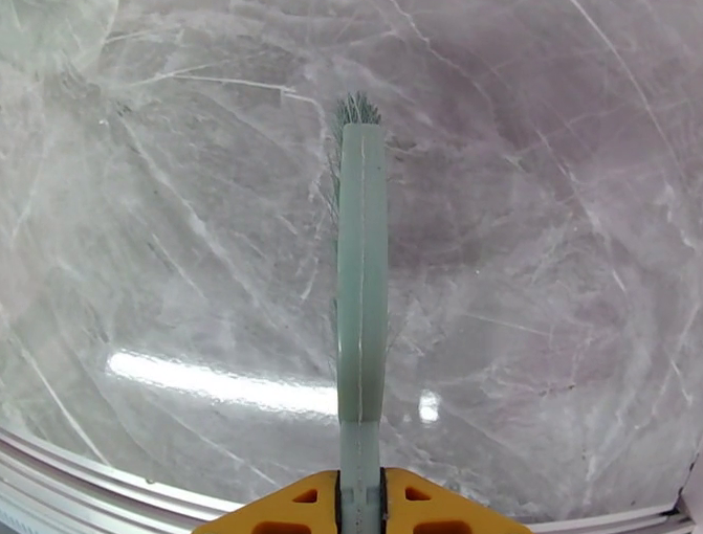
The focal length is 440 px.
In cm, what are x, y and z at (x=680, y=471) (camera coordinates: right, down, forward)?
(30.1, 18.9, 27.8)

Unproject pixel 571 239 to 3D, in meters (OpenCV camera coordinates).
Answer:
(0.140, -0.018, 0.256)

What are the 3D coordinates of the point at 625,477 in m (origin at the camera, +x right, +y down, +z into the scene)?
(0.228, 0.177, 0.279)

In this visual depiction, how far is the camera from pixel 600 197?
0.252m

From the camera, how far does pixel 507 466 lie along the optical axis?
279mm

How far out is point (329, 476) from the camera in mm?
83

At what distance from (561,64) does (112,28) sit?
1.024 ft

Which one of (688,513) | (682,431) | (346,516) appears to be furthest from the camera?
(688,513)

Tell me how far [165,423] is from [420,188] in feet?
0.782

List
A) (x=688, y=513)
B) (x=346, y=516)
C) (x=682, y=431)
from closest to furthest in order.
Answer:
(x=346, y=516)
(x=682, y=431)
(x=688, y=513)

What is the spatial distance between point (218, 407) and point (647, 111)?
36.5 cm

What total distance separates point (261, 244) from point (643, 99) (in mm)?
281

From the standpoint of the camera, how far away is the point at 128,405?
28.4 centimetres

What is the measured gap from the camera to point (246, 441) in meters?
0.283

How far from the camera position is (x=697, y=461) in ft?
0.910

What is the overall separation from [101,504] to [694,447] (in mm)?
541

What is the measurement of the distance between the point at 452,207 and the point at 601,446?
0.218 meters

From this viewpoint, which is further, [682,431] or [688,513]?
[688,513]

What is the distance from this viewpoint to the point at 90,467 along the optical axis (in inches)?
11.67

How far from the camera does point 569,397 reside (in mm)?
271

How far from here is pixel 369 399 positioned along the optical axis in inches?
3.24

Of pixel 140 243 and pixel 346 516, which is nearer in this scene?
pixel 346 516
